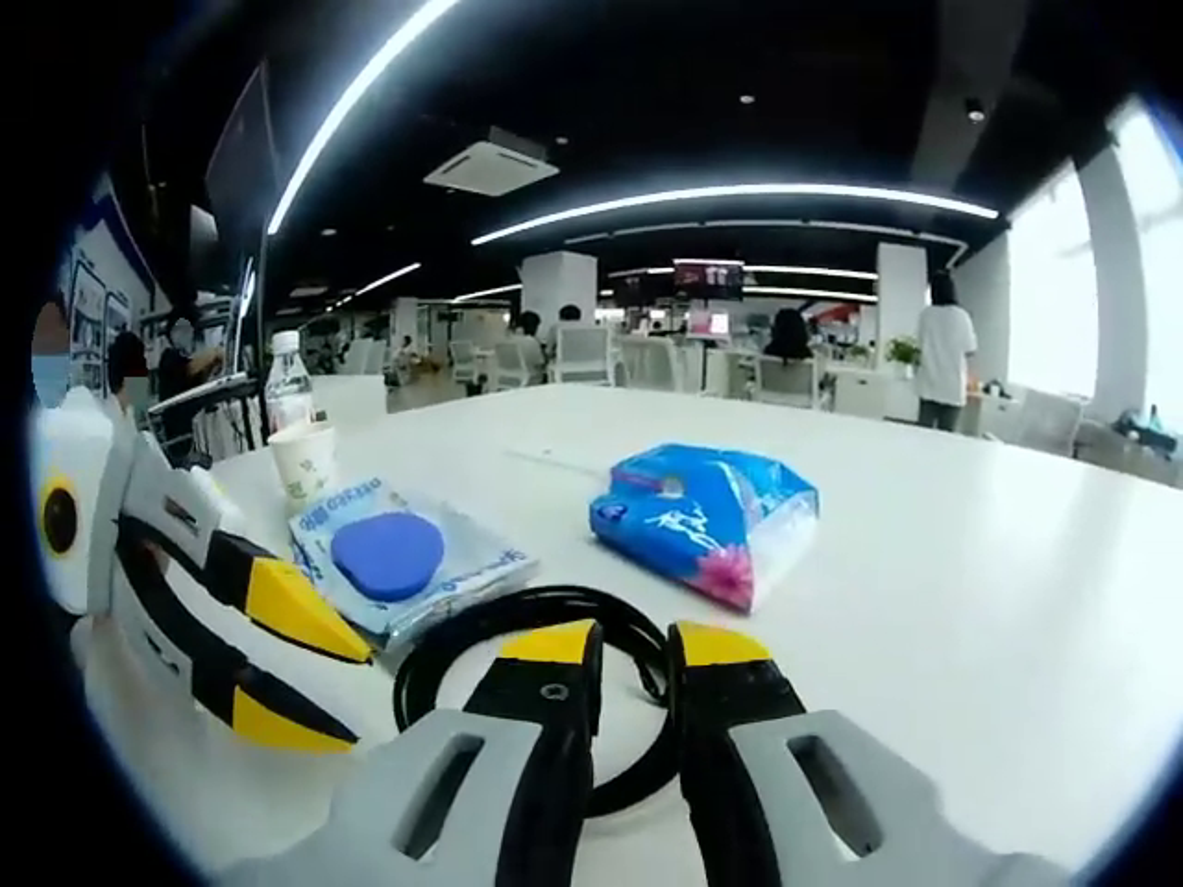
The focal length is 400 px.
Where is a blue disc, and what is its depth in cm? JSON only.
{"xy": [389, 553], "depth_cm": 21.8}
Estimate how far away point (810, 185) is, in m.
2.888
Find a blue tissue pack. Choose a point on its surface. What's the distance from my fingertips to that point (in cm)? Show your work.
Where the fingertips would meet: at (658, 610), depth ≈ 12.8 cm
Blue tissue pack: at (721, 522), depth ≈ 22.2 cm
Ahead = object depth − fingertip depth = 22.2 − 12.8 = 9.4 cm
Right of the fingertips ≈ 4.4 cm
Down from the fingertips ≈ -1.3 cm
Straight-line distance = √(ahead² + right² + down²) = √(9.4² + 4.4² + (-1.3)²) = 10.5 cm
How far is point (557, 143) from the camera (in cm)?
260.4
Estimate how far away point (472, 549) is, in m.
0.231
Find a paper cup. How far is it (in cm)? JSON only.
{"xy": [302, 448], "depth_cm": 24.7}
